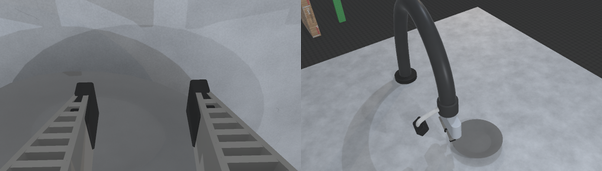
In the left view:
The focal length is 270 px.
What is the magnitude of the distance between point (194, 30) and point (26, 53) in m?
0.086

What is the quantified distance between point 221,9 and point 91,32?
0.063 meters

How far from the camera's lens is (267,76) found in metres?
0.159

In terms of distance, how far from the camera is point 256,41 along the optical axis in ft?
0.462

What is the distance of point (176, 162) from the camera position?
0.201m

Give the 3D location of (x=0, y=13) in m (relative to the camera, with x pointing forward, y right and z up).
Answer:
(0.121, -0.069, 0.033)

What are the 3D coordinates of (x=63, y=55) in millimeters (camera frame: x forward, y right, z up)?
(139, -46, 16)

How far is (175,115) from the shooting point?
16.0 centimetres

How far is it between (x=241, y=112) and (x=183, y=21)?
8.2cm

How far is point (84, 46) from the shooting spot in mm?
136

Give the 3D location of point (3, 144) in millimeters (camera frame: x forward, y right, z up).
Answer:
(171, -95, -38)

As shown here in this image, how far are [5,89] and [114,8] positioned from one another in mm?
64

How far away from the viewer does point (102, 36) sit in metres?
0.133

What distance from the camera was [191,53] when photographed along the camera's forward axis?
14.4cm

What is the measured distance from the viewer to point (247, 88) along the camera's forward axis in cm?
16.5

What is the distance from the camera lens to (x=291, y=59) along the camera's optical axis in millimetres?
151
